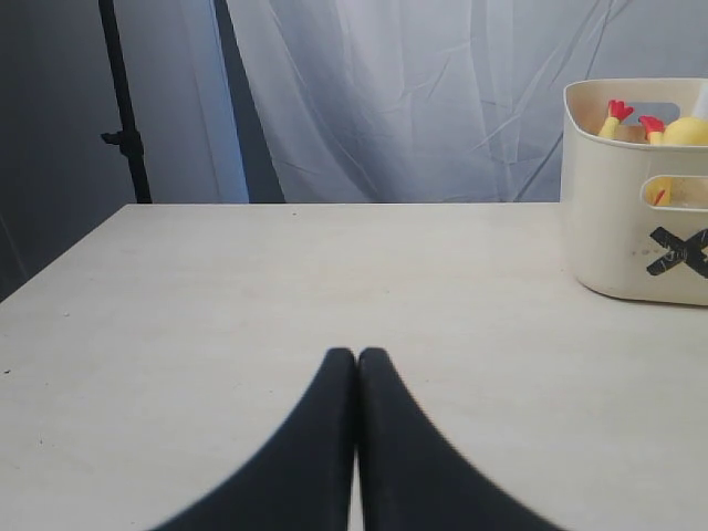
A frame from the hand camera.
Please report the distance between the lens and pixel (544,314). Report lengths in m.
Roughly 0.476 meters.
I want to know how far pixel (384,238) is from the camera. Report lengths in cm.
About 62.5 centimeters.
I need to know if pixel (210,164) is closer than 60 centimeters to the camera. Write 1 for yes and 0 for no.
0
